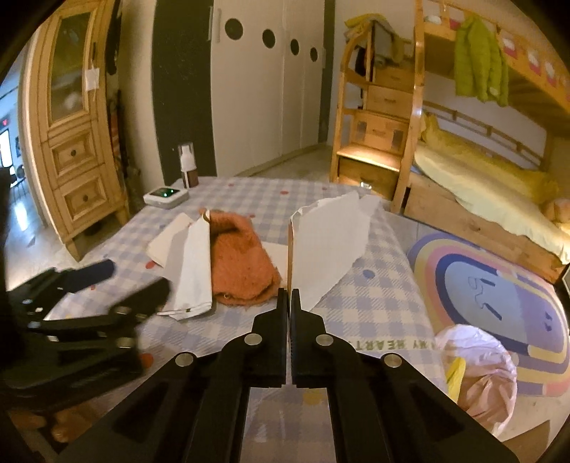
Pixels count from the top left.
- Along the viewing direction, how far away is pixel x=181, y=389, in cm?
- 5.1 cm
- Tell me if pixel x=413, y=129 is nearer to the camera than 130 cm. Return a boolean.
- true
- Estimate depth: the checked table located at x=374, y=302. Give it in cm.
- 20.1 cm
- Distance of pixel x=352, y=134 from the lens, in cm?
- 143.0 cm
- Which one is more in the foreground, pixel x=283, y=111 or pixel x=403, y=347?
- pixel x=403, y=347
